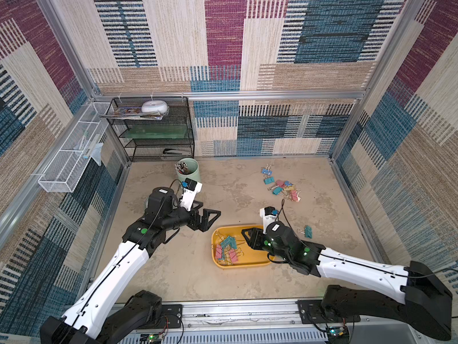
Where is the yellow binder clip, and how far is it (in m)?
(228, 261), 0.847 m
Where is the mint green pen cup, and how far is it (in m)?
(193, 173), 0.963 m
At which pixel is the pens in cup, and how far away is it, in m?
(181, 167), 0.954 m
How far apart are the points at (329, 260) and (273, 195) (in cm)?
53.4
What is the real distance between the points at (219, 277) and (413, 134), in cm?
86.0
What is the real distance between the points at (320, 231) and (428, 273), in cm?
50.8
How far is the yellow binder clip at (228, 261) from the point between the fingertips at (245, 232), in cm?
14.4
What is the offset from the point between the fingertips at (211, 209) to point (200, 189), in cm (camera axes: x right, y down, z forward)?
-2.8, -7.2, -6.9
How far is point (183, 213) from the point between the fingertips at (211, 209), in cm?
12.2
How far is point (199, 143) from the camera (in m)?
1.19
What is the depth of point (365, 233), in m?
0.98
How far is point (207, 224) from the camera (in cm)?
65.9
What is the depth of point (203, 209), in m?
0.64
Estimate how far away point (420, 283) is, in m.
0.47
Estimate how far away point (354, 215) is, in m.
1.01
